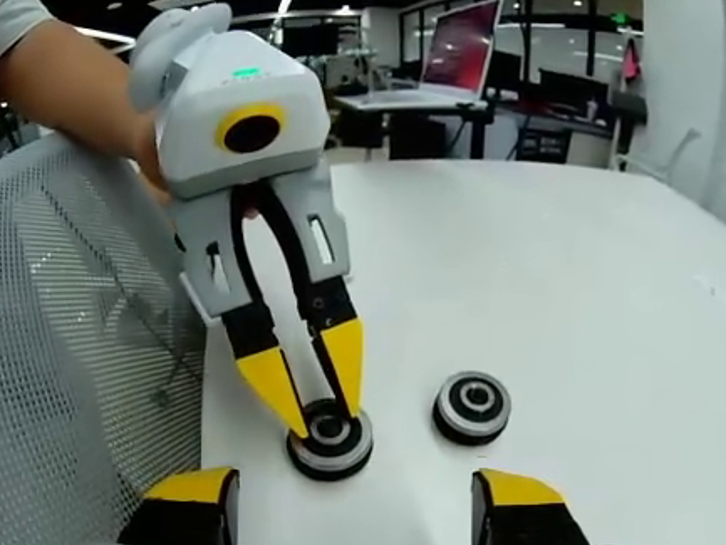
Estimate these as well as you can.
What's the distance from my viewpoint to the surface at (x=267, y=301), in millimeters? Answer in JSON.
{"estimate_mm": 277}
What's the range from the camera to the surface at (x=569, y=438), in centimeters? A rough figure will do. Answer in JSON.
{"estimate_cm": 17}
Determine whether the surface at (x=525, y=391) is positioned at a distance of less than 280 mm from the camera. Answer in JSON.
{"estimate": true}
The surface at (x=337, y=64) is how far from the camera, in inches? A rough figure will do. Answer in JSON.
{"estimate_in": 144}
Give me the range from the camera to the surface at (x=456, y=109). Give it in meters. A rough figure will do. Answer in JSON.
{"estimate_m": 0.62}
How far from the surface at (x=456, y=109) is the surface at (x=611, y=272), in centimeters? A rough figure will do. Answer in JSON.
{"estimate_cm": 44}
